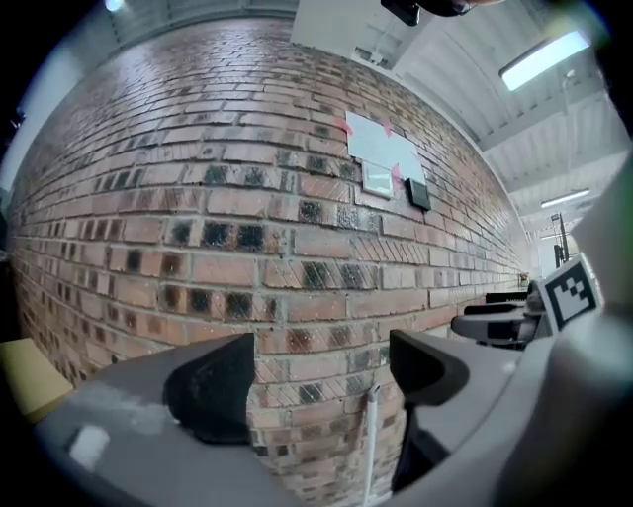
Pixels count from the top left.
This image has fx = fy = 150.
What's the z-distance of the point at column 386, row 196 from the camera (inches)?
Around 13.4 in
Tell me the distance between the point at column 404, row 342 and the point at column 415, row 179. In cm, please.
Around 51.5 cm
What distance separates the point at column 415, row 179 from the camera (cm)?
Around 40.0 cm
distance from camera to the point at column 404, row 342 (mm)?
Around 68 mm
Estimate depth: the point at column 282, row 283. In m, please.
Around 0.254 m
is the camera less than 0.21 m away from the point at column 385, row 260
Nope
